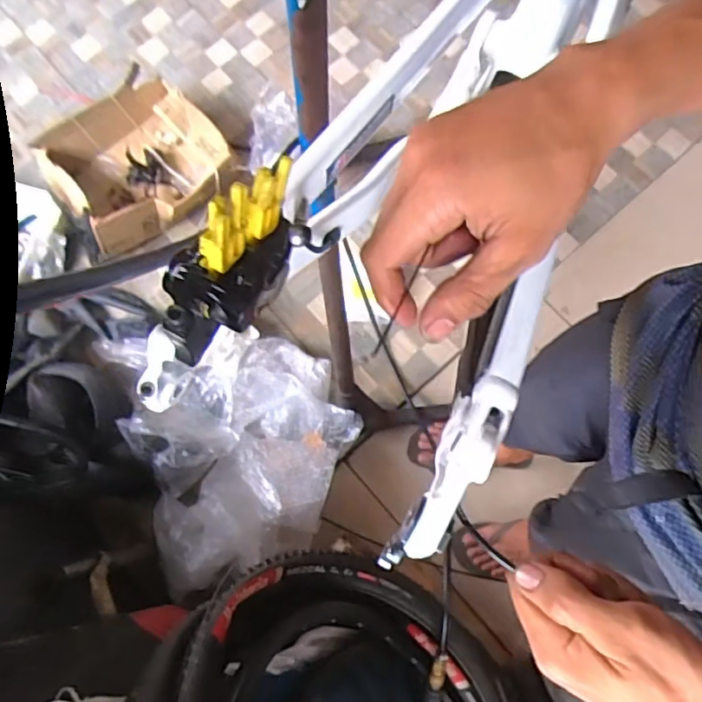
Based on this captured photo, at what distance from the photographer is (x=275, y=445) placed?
4.026 ft

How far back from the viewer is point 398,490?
1.29 metres

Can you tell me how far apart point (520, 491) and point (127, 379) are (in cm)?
92.8

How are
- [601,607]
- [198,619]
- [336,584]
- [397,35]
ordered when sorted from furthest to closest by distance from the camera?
[397,35]
[336,584]
[198,619]
[601,607]

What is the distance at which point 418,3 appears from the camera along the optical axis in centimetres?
157.8

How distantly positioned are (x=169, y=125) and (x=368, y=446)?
894mm

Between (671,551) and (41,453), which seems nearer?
(671,551)

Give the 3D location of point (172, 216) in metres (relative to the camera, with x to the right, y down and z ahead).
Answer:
(-0.404, -0.306, 1.327)

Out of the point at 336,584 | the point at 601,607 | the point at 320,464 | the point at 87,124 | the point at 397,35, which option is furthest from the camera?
the point at 397,35

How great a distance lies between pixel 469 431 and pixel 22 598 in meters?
0.76

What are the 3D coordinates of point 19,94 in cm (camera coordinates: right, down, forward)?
(-89.4, -69.3, 157.8)

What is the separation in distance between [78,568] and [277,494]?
381 mm

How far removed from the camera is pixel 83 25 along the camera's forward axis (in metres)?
1.59

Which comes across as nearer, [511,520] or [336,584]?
[336,584]

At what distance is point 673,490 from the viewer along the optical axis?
423 mm

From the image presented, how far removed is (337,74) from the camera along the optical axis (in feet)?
4.98

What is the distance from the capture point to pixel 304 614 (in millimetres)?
768

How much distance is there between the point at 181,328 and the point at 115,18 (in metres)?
1.70

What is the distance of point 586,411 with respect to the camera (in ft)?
1.94

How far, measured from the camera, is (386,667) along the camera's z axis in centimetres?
85.3

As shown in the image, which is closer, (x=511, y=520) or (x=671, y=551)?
(x=671, y=551)

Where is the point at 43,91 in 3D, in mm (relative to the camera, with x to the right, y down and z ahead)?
(-824, -697, 1570)

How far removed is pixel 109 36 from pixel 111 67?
0.10 meters
